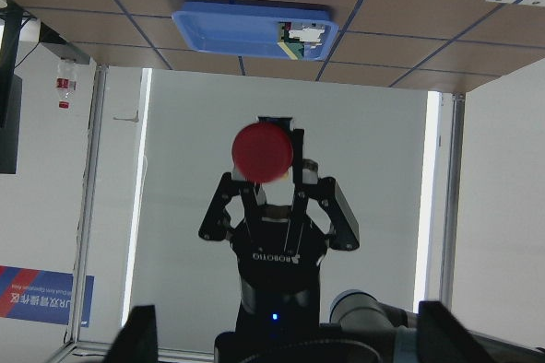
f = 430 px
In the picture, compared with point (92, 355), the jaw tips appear higher.
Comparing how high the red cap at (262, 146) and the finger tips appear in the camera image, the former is higher.
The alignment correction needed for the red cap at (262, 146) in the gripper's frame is 0.5 cm left and 4.5 cm up.
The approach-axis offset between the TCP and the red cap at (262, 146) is 20.2 cm.
